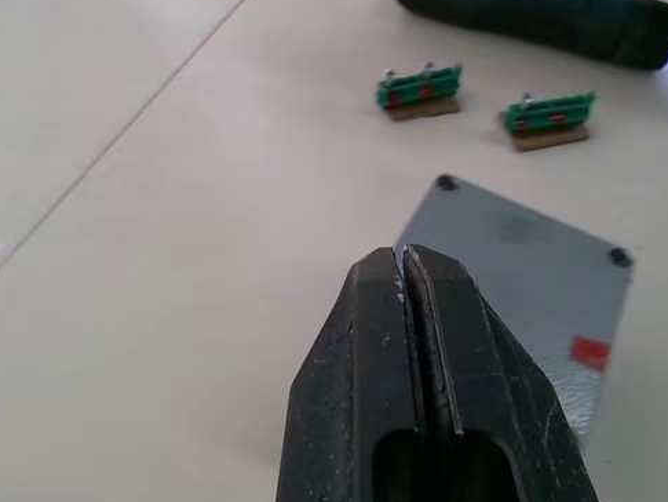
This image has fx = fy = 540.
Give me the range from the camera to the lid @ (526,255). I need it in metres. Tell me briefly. Close to 0.172 metres.
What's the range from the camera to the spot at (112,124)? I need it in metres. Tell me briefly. Roughly 0.286 metres.
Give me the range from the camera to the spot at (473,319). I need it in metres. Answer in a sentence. It's about 0.070 metres away.
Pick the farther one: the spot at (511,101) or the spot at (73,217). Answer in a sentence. The spot at (511,101), it's more distant.
